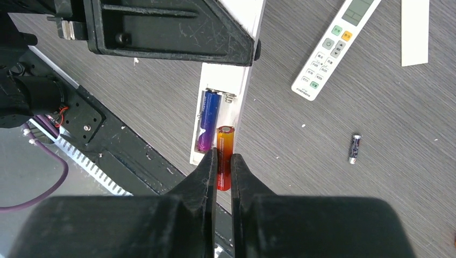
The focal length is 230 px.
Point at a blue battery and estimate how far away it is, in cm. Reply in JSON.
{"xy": [207, 121], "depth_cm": 15.4}
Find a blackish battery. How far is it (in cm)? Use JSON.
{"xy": [354, 148], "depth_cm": 32.6}
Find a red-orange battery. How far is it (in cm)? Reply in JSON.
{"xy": [225, 141], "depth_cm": 13.4}
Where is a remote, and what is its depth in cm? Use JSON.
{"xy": [228, 78], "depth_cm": 14.2}
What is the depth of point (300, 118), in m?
0.34
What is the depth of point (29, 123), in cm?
43.2
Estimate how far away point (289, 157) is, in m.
0.35
